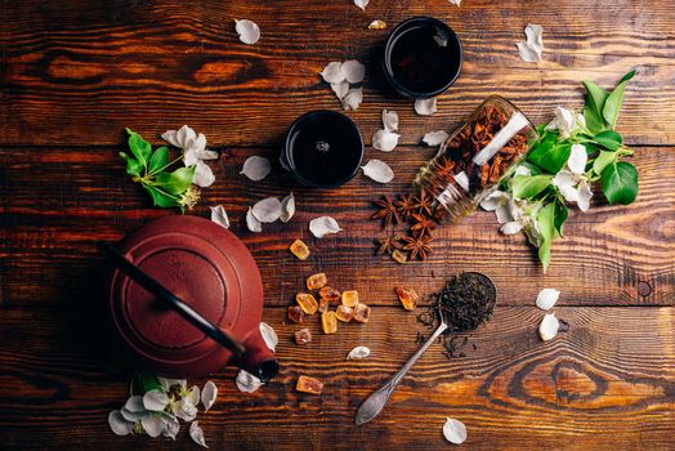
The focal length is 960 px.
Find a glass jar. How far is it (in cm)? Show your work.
Location: (477, 157)
Edge pixels: (436, 202), (518, 110)
Apparent size = sqrt((518 - 436)**2 + (202 - 110)**2) = 123 px
Real size ~ 12.2 cm
Distance from the camera = focal length * real size / apparent size = 960 * 12.2 / 123 = 95.2 cm
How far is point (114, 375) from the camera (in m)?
0.961
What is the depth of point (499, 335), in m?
0.977
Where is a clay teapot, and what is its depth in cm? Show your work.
Location: (197, 295)
Edge pixels: (129, 235), (263, 379)
Apparent size = sqrt((263 - 129)**2 + (379 - 235)**2) = 197 px
Real size ~ 17.2 cm
Distance from the camera = focal length * real size / apparent size = 960 * 17.2 / 197 = 83.8 cm
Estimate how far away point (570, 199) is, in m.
0.952
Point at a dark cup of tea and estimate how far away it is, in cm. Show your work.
Location: (421, 57)
Edge pixels: (407, 95), (437, 19)
Apparent size = sqrt((437 - 407)**2 + (95 - 19)**2) = 82 px
Real size ~ 8.1 cm
Distance from the camera = focal length * real size / apparent size = 960 * 8.1 / 82 = 94.8 cm
